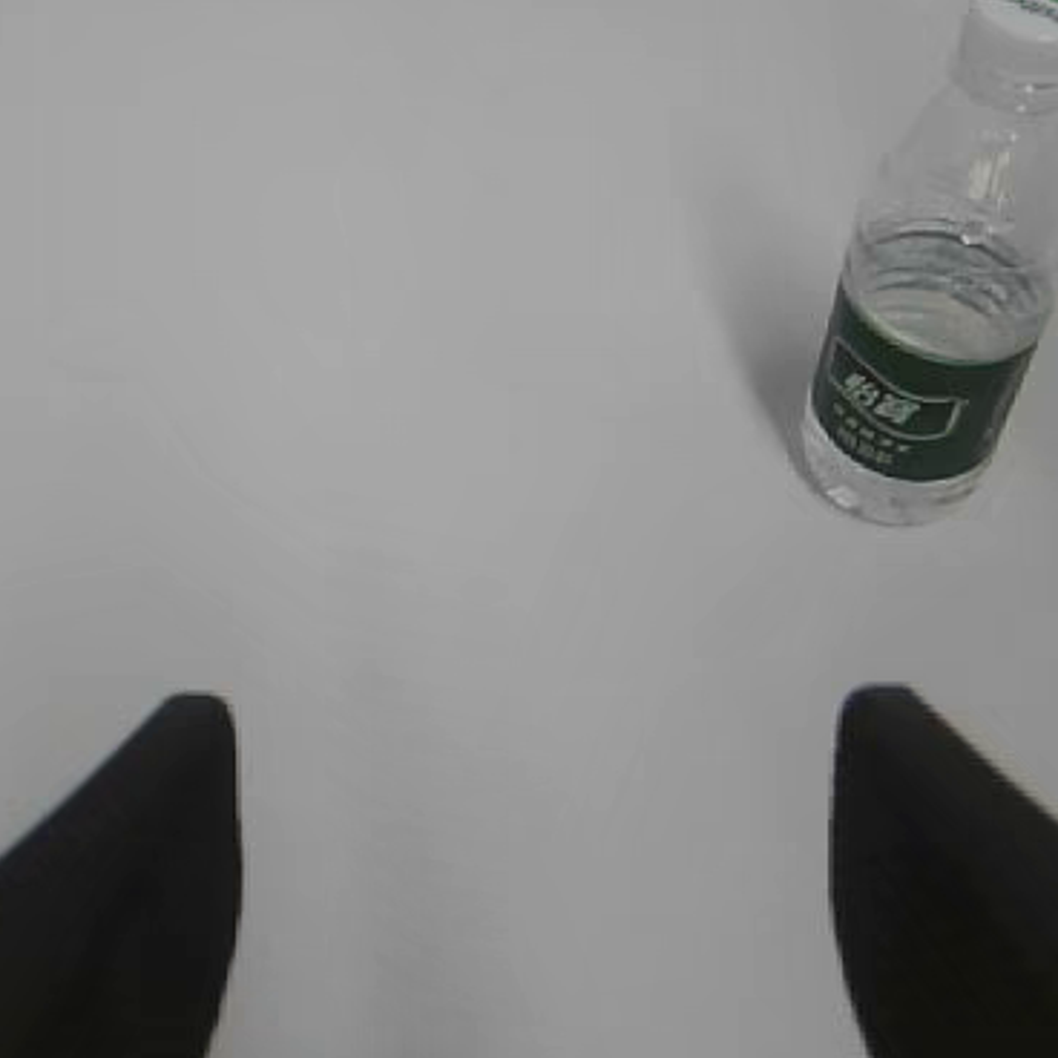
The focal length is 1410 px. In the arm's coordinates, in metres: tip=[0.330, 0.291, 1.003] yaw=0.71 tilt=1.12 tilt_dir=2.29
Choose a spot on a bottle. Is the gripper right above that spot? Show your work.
Bottle: pixel (930, 329)
Spot straight below the gripper: below the picture
Offset right in the picture ≈ 0.108 m
Offset up in the picture ≈ 0.217 m
Picture right, in the arm's axes = (cos(yaw), sin(yaw)) = (cos(0.71), sin(0.71)) = (0.758, 0.652)
Picture up, in the arm's axes = (-sin(yaw), cos(yaw)) = (-0.652, 0.758)
Move = offset right * picture right + offset up * picture up = 0.108 * (0.758, 0.652) + 0.217 * (-0.652, 0.758) = (-0.060, 0.235) m
Target = tip + move = (0.330, 0.291) + (-0.060, 0.235) = (0.270, 0.526) m
Length of the move = sqrt((-0.060)^2 + 0.235^2) = 0.243 m
Lined up (within 0.02 m)? 0.243 >= 0.02, so no
